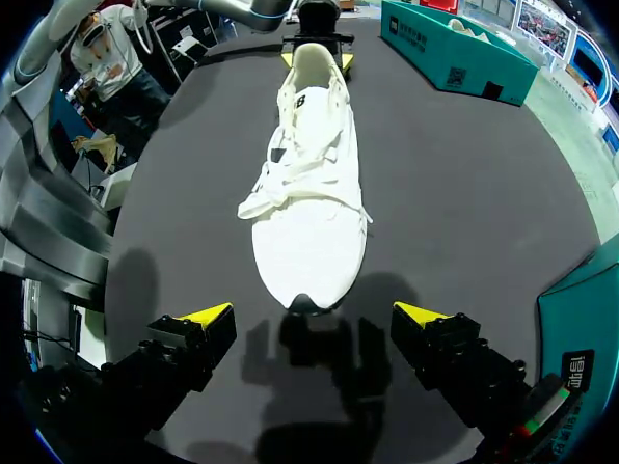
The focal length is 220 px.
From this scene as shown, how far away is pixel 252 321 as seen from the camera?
0.199 meters

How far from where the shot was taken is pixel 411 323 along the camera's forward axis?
0.270 feet

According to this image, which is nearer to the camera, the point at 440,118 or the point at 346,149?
the point at 346,149

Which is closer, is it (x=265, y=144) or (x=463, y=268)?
(x=463, y=268)

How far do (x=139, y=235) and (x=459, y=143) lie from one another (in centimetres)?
50.0

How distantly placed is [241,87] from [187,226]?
324mm

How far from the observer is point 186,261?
23.4 centimetres

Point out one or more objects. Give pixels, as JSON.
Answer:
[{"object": "toe cap", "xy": [306, 264]}]

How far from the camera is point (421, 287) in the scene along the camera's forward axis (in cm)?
19.1

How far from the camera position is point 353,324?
7.38 inches

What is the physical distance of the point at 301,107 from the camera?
201mm

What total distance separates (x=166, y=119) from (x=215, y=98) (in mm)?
131

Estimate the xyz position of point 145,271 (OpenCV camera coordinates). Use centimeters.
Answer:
(-22.2, 5.4, 23.5)

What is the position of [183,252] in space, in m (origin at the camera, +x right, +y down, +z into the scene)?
(-0.155, 0.026, 0.239)

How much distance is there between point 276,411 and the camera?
0.159 metres

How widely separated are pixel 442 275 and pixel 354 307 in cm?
9.7

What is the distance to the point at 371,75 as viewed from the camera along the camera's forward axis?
346mm

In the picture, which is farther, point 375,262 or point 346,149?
point 375,262
